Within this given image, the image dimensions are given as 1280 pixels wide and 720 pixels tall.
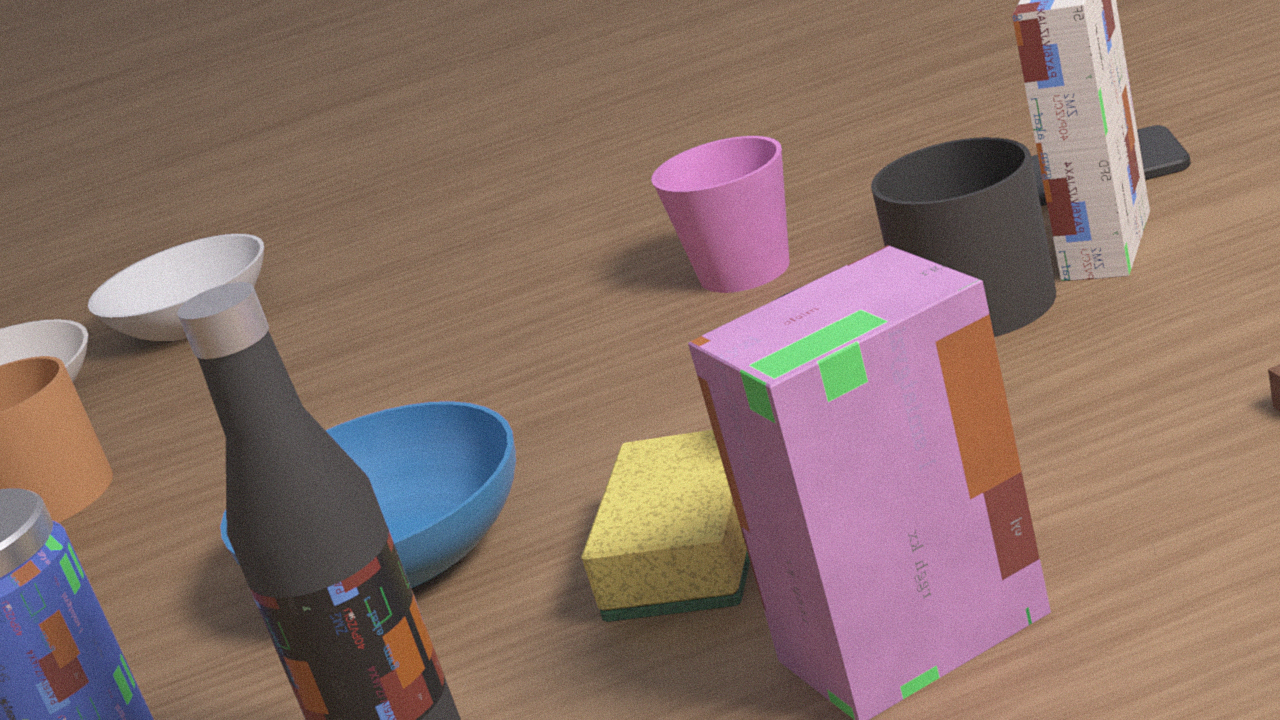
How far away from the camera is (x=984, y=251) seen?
98.8 cm

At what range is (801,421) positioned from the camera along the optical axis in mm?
686

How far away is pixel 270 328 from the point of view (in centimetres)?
131.8

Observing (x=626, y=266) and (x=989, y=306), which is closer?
(x=989, y=306)

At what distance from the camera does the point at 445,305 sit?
1268mm

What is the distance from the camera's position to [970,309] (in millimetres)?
709

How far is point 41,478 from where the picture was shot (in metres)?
1.108

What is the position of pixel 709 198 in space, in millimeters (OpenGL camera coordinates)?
(42, 98, -1118)

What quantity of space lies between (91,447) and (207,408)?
99 mm

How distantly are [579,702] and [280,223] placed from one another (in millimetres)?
815

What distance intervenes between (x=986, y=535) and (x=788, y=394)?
0.399 feet

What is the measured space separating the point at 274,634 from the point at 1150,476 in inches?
15.74

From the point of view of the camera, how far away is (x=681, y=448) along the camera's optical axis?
909 millimetres

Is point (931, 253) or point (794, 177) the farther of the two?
point (794, 177)

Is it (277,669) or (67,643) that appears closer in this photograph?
(67,643)

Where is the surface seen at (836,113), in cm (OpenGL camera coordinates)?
(15.0, 18.8, -140.5)

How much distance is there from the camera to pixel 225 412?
704mm
